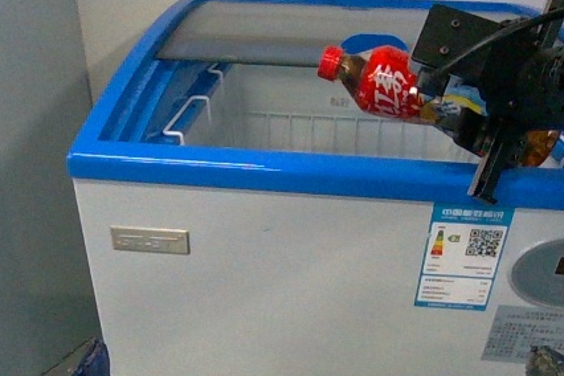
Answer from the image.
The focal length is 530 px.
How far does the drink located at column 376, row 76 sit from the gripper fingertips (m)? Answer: 0.312
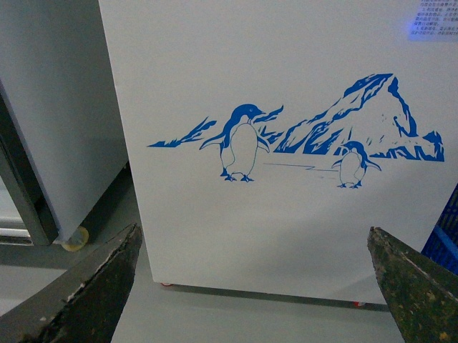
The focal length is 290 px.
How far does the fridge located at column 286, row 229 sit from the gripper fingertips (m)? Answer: 0.414
